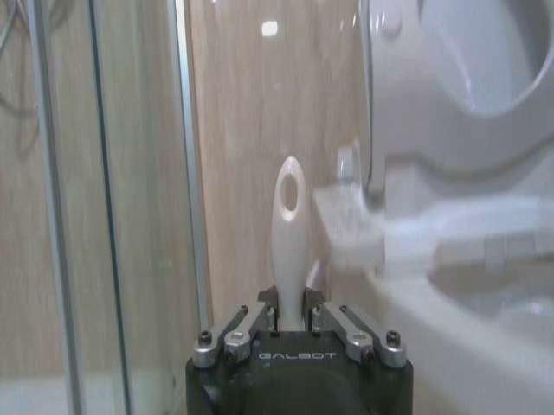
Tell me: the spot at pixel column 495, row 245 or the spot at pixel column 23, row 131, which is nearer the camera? the spot at pixel column 495, row 245
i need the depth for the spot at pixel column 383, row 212 0.431 meters
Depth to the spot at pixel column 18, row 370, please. 0.810 meters
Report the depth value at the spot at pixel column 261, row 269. 0.720 meters
